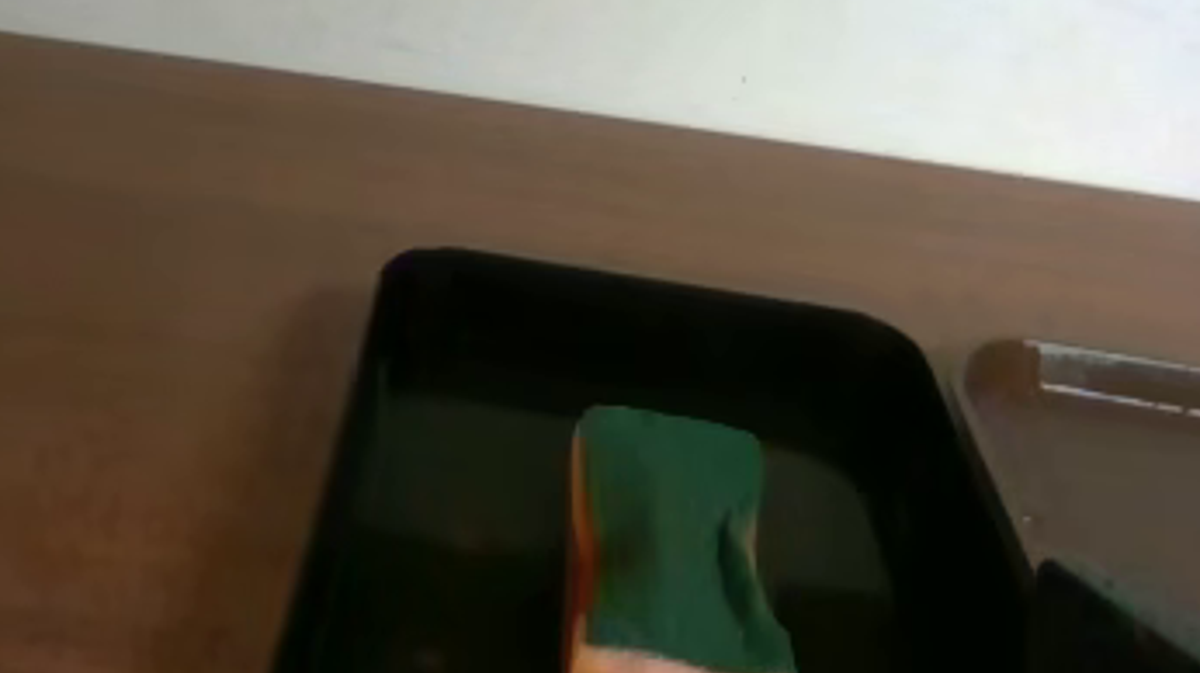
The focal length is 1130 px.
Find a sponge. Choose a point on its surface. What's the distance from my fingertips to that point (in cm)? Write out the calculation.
Where the fingertips would meet: at (462, 629), depth ≈ 9.5 cm
Sponge: at (681, 646), depth ≈ 28.1 cm
Ahead = object depth - fingertip depth = 28.1 - 9.5 = 18.6 cm
Right of the fingertips ≈ 5.3 cm
Down from the fingertips ≈ 7.0 cm
Distance = sqrt(ahead^2 + right^2 + down^2) = sqrt(18.6^2 + 5.3^2 + 7.0^2) = 20.6 cm
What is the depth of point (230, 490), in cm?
34.6
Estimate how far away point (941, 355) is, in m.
0.467
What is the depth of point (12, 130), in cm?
53.2
